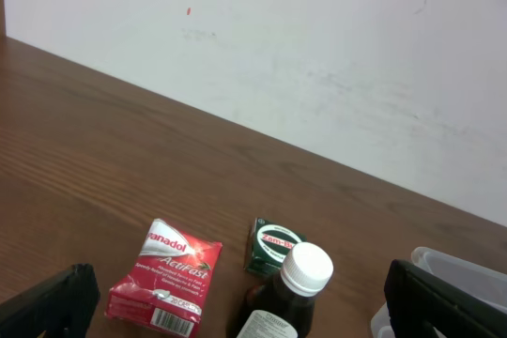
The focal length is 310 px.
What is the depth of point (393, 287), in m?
0.091
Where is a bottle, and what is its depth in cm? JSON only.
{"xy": [279, 303], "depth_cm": 20.4}
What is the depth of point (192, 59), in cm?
58.9
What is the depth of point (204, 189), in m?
0.413
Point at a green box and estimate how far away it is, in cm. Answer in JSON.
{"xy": [272, 239], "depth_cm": 33.3}
